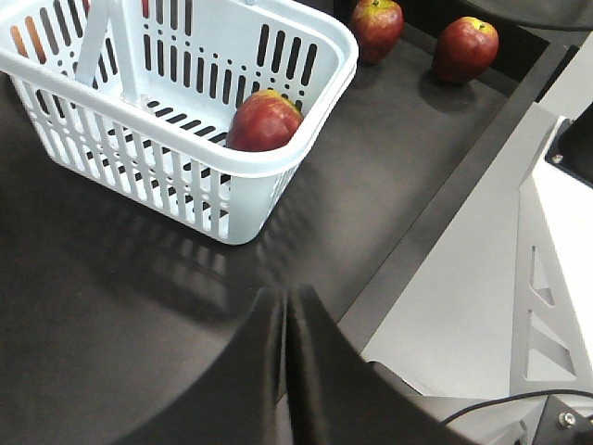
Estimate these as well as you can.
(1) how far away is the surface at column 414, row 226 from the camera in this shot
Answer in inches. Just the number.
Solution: 17.8
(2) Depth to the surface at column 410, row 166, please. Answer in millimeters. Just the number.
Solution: 530
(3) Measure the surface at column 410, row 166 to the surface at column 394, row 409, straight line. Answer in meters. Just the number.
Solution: 0.487
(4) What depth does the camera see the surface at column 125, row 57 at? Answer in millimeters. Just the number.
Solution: 421
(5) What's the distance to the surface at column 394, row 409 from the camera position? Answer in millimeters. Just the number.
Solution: 66
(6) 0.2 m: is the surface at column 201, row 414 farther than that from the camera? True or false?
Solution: False.
